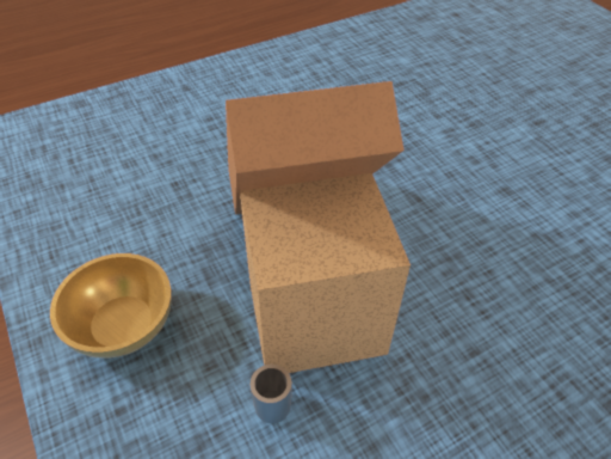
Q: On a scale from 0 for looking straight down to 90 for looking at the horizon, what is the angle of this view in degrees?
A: Roughly 41 degrees
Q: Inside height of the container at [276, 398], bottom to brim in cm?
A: Roughly 4 cm
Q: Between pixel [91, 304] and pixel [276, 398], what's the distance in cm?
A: Roughly 21 cm
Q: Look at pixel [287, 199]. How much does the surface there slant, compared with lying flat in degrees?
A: Roughly 0 degrees
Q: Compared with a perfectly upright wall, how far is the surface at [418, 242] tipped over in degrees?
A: Roughly 90 degrees
